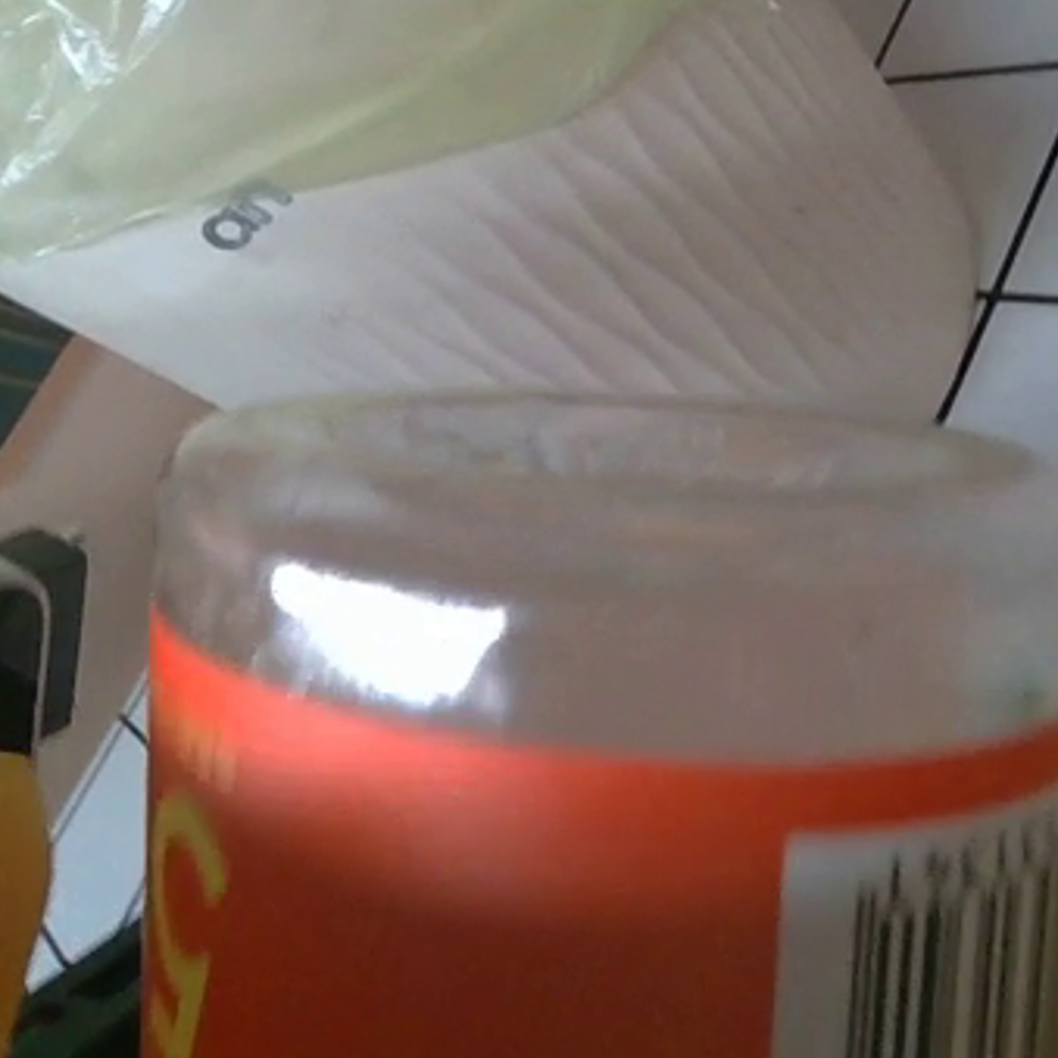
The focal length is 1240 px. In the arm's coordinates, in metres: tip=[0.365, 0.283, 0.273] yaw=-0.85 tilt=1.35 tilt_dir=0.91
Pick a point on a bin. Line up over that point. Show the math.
Bin: pixel (560, 235)
Going straight down, the gripper lands at: (550, 811)
Error right in the picture ≈ -0.060 m
Error up in the picture ≈ 0.199 m
Picture right, in the arm's axes = (cos(yaw), sin(yaw)) = (cos(-0.85), sin(-0.85)) = (0.660, -0.751)
Picture up, in the arm's axes = (-sin(yaw), cos(yaw)) = (0.751, 0.660)
Move = error right × picture right + error up × picture up = -0.060 × (0.660, -0.751) + 0.199 × (0.751, 0.660) = (0.110, 0.176) m
Target = tip + move = (0.365, 0.283) + (0.110, 0.176) = (0.475, 0.459) m
Length of the move = √(0.110² + 0.176²) = 0.208 m
Lined up already (within 0.02 m)? 0.208 ≥ 0.02, so no
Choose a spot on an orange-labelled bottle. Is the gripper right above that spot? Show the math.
Orange-labelled bottle: pixel (619, 813)
Going straight down, the gripper lands at: (550, 811)
Error right in the picture ≈ 0.020 m
Error up in the picture ≈ -0.014 m
Picture right, in the arm's axes = (cos(yaw), sin(yaw)) = (cos(-0.85), sin(-0.85)) = (0.660, -0.751)
Picture up, in the arm's axes = (-sin(yaw), cos(yaw)) = (0.751, 0.660)
Move = error right × picture right + error up × picture up = 0.020 × (0.660, -0.751) + (-0.014) × (0.751, 0.660) = (0.003, -0.024) m
Target = tip + move = (0.365, 0.283) + (0.003, -0.024) = (0.368, 0.259) m
Length of the move = √(0.003² + (-0.024)²) = 0.024 m
Lined up (within 0.02 m)? 0.024 ≥ 0.02, so no
